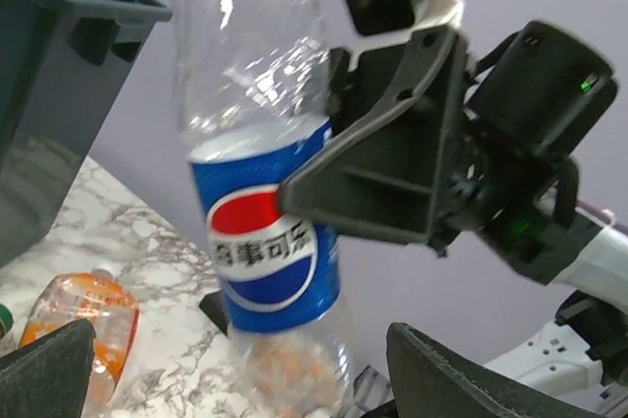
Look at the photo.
[request] Would nudging the Pepsi bottle @ [250, 25] leftward in the camera's view give it more room from the orange juice bottle @ [94, 296]?
[reply] No
[request] Turned upside down by a half turn, would the image show the orange juice bottle @ [94, 296] in its left half?
[reply] No
